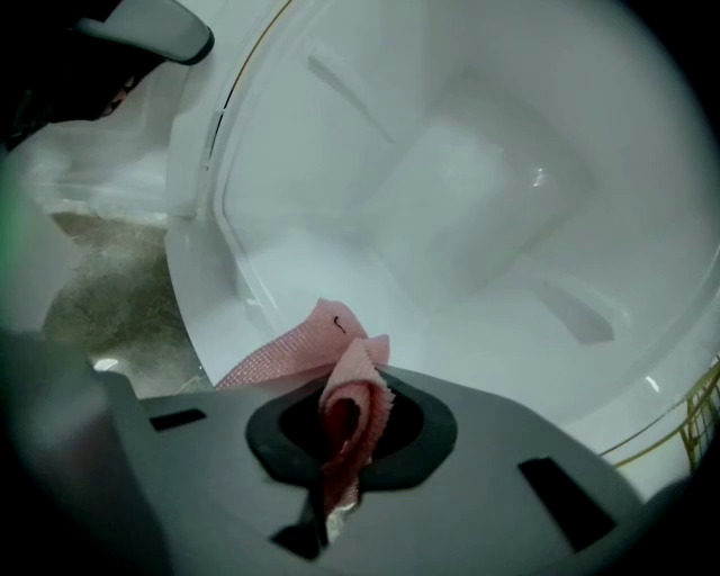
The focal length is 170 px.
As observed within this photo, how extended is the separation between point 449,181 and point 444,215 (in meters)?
0.04

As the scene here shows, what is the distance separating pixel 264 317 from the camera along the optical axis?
0.343 feet

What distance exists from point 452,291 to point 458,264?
0.106 ft

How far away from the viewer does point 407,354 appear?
0.17 m

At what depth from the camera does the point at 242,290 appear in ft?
0.37

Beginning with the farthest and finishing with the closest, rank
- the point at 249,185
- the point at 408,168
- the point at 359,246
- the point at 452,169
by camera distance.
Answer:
the point at 359,246
the point at 408,168
the point at 452,169
the point at 249,185

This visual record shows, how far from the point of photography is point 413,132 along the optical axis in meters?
0.15

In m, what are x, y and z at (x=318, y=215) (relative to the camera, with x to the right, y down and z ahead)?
(-0.052, -0.085, 0.203)

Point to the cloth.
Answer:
[338,356]

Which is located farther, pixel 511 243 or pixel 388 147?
pixel 388 147

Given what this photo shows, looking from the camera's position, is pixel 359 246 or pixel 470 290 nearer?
pixel 470 290

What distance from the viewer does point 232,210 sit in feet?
0.41

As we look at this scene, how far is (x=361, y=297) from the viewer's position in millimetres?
181

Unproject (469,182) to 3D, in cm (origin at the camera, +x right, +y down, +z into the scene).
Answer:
(11.5, -10.5, 14.4)

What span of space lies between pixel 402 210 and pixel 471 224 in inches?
3.21

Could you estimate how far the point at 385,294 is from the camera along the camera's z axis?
7.95 inches

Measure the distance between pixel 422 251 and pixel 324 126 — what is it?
0.16 metres

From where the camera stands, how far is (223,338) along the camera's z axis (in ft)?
0.33
